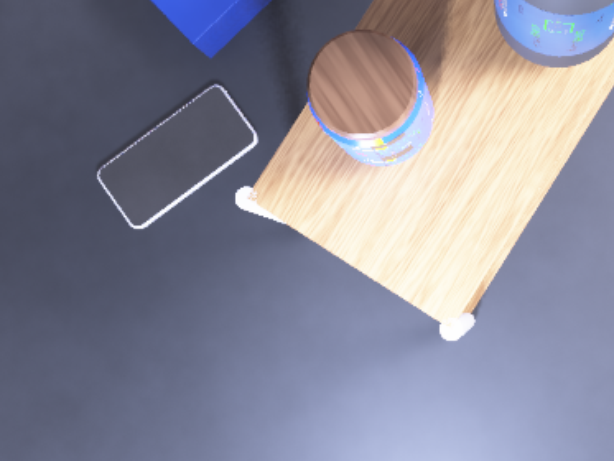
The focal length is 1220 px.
I need to know: is the jar at (371, 97) over 400 millimetres from the camera? (yes/no)
=> Yes
In this picture, how far from the camera is pixel (4, 41), in millimetres? No need to be exact.
=> 1233 millimetres
Depth comparison between pixel (404, 417) and pixel (367, 167): which is farther?
=> Pixel (404, 417)
